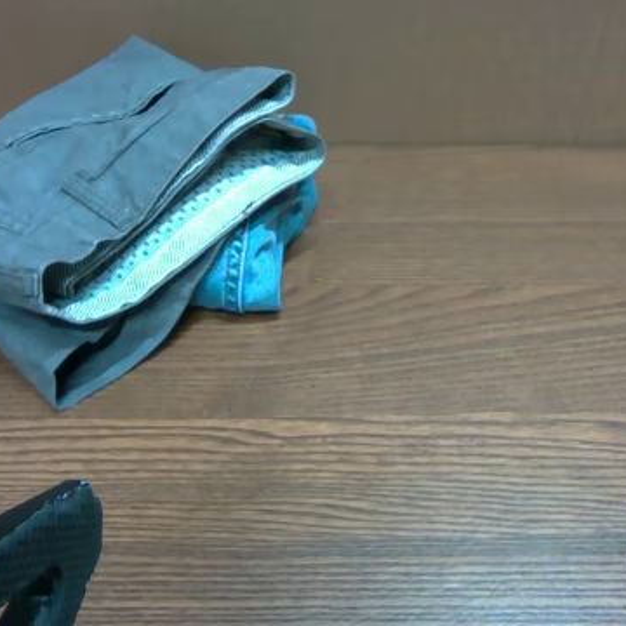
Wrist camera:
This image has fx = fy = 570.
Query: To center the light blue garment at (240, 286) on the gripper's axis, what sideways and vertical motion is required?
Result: left by 8.5cm, down by 7.1cm
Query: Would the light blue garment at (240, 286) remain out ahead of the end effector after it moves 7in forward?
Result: yes
